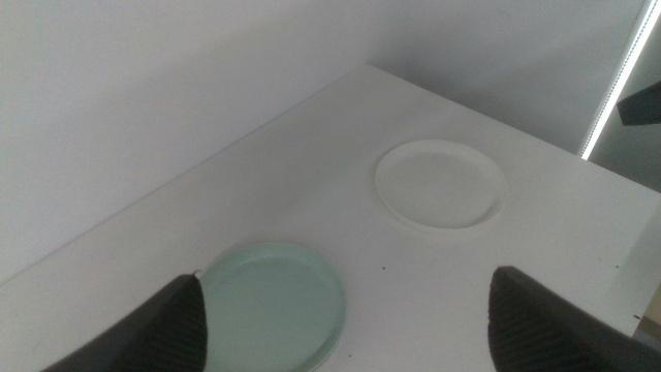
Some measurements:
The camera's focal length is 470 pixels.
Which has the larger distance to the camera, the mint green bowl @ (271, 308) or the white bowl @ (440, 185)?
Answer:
Looks like the white bowl.
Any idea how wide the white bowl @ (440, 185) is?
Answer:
About 18.7 centimetres.
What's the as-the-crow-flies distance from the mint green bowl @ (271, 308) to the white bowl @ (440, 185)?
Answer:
Around 30.4 centimetres, point to point.
